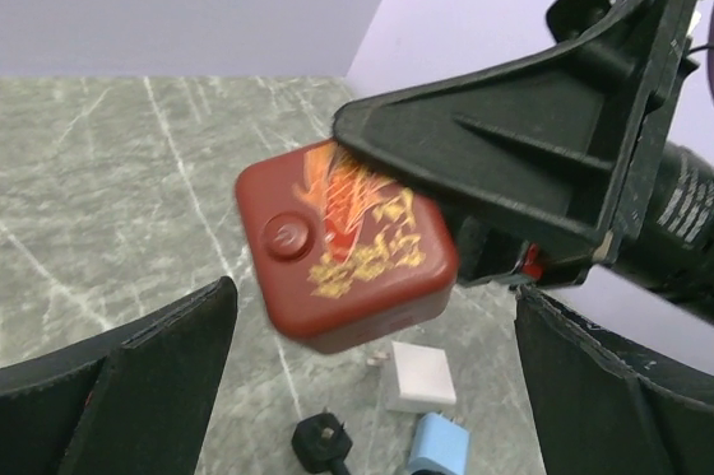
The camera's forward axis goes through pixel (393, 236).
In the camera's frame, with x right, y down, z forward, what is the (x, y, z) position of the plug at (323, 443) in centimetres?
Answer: (-4.9, 14.4, 34.5)
